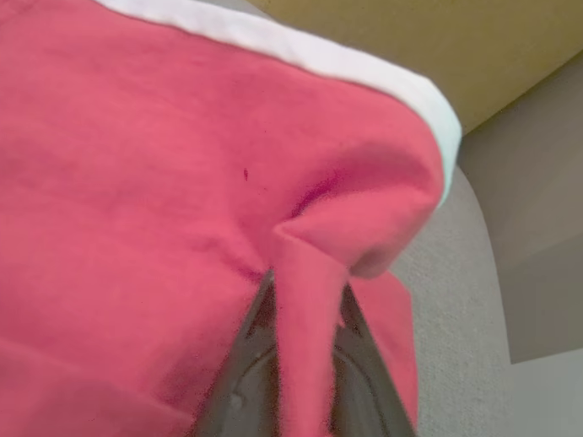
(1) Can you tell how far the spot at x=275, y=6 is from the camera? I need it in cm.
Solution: The spot at x=275, y=6 sits about 41.7 centimetres away.
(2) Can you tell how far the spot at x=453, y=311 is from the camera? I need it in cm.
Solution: The spot at x=453, y=311 sits about 29.6 centimetres away.
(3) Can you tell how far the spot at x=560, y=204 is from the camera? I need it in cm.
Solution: The spot at x=560, y=204 sits about 38.5 centimetres away.
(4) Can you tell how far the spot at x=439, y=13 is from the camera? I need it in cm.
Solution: The spot at x=439, y=13 sits about 38.7 centimetres away.
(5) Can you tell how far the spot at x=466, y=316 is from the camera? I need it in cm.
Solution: The spot at x=466, y=316 sits about 30.3 centimetres away.
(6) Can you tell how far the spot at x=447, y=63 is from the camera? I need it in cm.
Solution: The spot at x=447, y=63 sits about 42.6 centimetres away.
